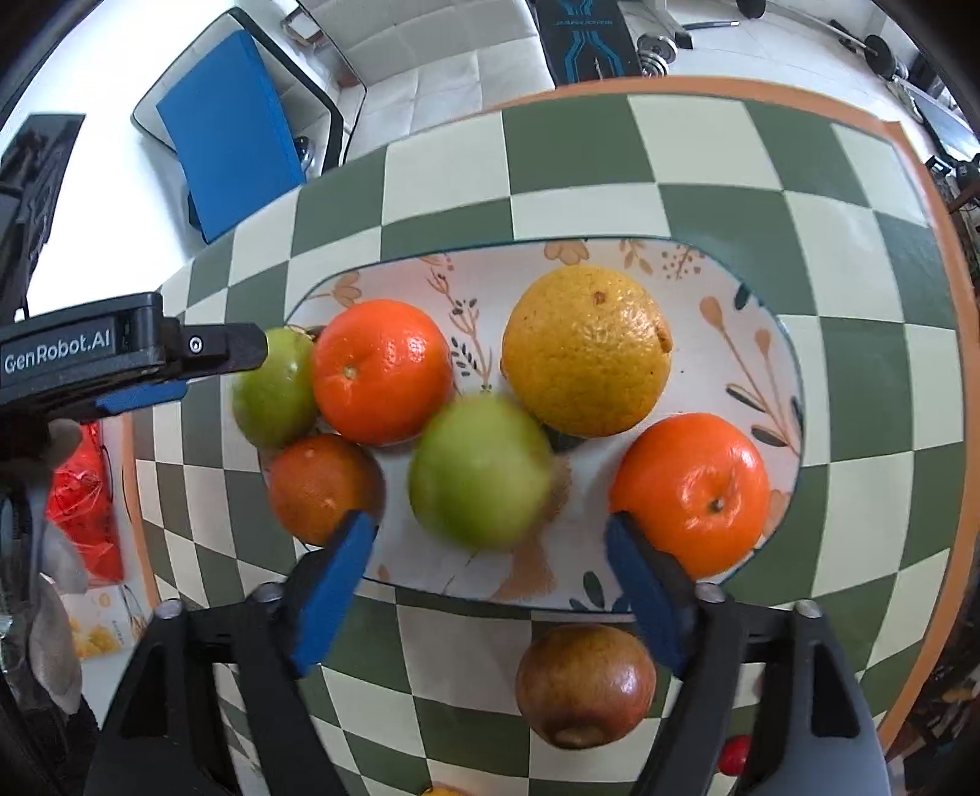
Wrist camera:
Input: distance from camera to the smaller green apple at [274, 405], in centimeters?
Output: Around 15.6 centimeters.
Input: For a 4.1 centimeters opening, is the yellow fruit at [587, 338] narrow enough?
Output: No
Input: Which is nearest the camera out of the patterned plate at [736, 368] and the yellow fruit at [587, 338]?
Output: Looks like the yellow fruit.
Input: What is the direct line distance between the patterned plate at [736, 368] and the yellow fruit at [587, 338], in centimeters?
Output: That's roughly 8.4 centimeters.
